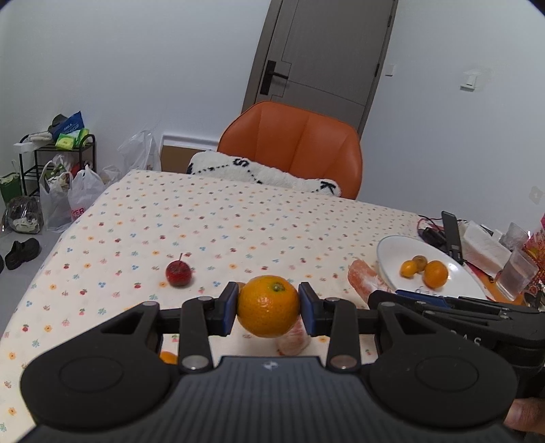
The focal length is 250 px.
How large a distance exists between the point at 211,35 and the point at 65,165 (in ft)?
4.097

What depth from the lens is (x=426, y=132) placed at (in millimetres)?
1105

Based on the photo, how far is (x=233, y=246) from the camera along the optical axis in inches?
12.28

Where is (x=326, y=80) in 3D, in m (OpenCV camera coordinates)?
(0.374, -0.997, 1.477)

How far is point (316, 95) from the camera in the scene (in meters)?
1.526

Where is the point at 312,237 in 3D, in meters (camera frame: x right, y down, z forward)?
(0.062, 0.013, 0.377)

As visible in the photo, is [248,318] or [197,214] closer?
[248,318]

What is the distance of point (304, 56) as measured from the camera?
53.89 inches

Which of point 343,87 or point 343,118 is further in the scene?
point 343,118

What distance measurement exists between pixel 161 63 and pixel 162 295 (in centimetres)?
161.4

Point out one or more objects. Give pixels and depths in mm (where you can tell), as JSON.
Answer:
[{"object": "orange chair", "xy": [295, 147], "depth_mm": 835}, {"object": "small orange fruit", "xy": [168, 357]}, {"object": "small red fruit", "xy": [178, 273], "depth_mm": 226}, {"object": "glass", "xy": [515, 276]}, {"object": "rack", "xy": [94, 152], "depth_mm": 1408}, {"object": "phone stand", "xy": [451, 234], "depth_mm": 442}]

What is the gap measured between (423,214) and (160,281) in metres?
1.265

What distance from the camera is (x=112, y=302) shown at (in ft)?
0.623

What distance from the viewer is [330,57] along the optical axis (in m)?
1.389

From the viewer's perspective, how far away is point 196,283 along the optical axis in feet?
0.800

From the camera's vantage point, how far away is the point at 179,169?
5.082ft

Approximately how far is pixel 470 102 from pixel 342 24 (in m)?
1.019

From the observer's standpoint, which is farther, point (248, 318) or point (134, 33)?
point (134, 33)
